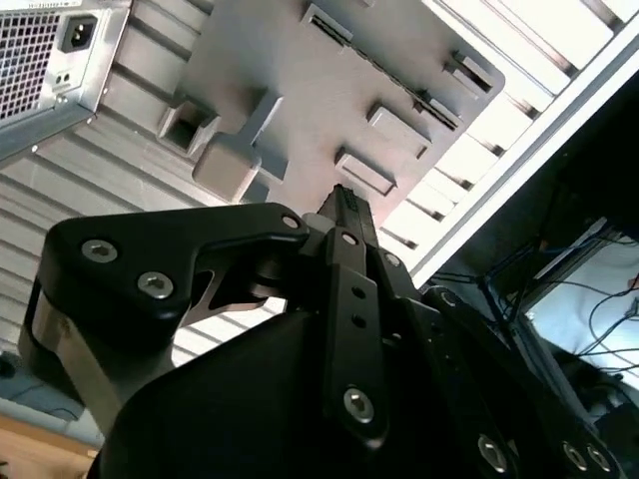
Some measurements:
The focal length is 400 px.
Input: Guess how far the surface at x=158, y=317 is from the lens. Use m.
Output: 0.071
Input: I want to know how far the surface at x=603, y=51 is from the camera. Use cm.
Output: 30.3
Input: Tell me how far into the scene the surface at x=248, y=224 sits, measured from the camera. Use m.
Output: 0.106
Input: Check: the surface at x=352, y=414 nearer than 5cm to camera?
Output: no
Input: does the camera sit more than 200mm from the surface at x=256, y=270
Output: no
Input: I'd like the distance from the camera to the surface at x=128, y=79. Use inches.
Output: 12.9
